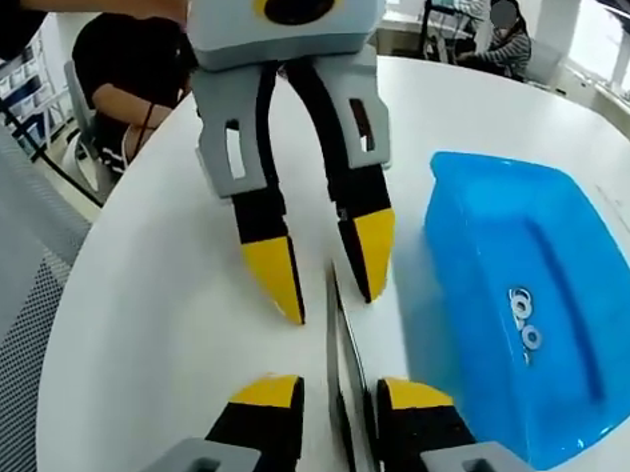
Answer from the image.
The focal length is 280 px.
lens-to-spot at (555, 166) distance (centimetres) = 24.3
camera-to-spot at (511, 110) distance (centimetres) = 35.0
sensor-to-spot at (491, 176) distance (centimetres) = 15.3
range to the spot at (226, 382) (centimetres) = 11.9
